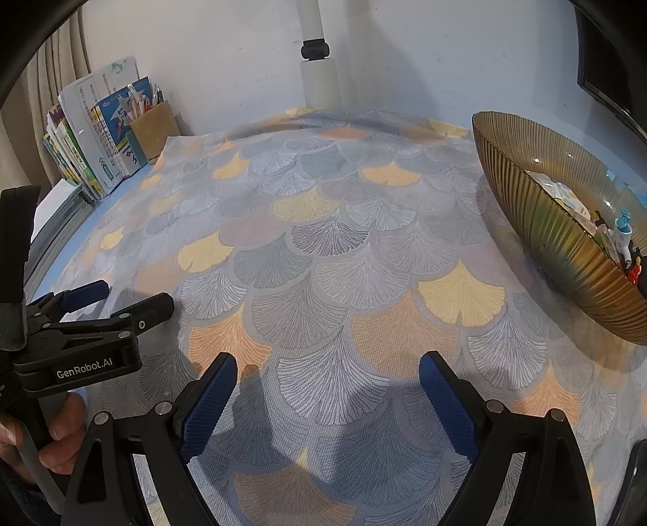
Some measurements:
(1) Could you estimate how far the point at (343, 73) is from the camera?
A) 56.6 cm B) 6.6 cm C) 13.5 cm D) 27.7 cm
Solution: D
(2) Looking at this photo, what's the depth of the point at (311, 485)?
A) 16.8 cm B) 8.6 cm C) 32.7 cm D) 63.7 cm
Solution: B
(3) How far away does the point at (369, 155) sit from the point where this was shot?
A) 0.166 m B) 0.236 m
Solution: B
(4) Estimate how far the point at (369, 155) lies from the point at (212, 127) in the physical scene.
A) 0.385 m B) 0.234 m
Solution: A
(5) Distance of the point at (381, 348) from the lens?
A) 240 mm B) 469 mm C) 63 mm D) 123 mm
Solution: D
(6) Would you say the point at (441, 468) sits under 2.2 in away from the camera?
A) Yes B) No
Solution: B
